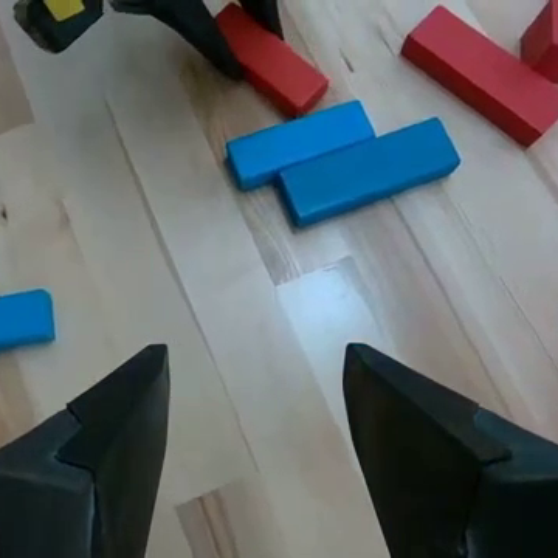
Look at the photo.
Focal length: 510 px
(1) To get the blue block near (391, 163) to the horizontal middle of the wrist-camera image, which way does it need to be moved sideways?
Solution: left
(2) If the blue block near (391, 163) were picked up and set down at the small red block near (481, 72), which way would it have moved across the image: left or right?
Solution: right
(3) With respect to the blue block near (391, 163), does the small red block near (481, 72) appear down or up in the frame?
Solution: up
